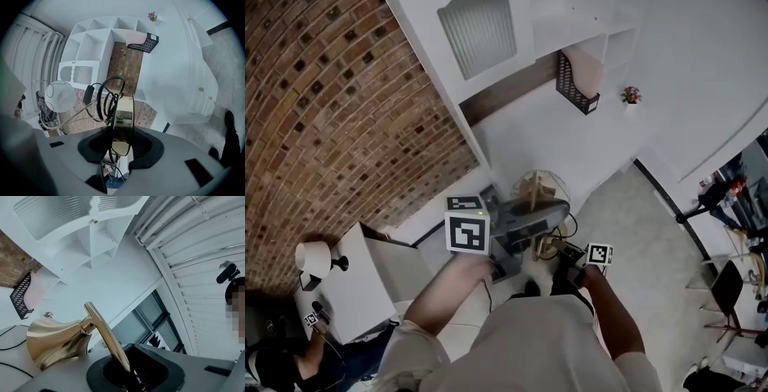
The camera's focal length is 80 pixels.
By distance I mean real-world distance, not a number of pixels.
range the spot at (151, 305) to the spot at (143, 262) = 1.05 m
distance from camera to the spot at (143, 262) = 1.47 m
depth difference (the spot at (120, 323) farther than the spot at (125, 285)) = 0.24 m
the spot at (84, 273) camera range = 0.97 m
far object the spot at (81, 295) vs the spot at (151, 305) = the spot at (151, 305)
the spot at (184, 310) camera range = 1.69 m
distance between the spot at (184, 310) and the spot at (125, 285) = 1.67 m
